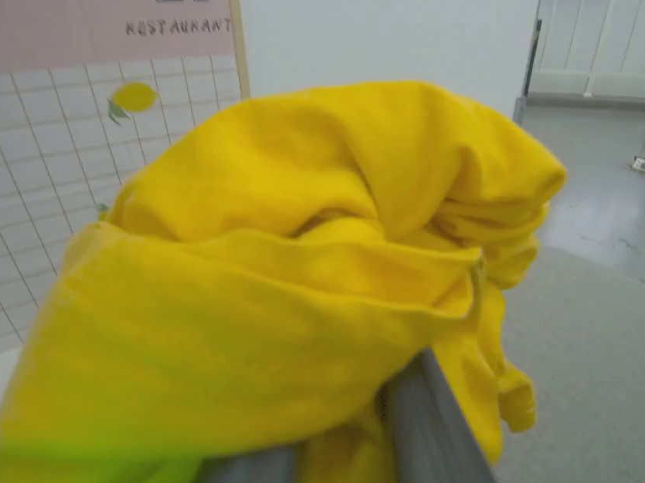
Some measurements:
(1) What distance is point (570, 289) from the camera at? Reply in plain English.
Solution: It's about 53.0 cm away.
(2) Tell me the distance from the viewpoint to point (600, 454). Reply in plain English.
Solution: 30.7 cm or so.
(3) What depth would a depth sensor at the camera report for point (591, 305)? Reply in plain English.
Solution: 49.6 cm from the camera.
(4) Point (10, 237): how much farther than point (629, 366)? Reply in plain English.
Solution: Approximately 17.4 cm.
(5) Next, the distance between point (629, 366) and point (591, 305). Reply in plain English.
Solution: About 11.5 cm apart.
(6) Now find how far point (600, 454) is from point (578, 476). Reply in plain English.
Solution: About 3.4 cm.
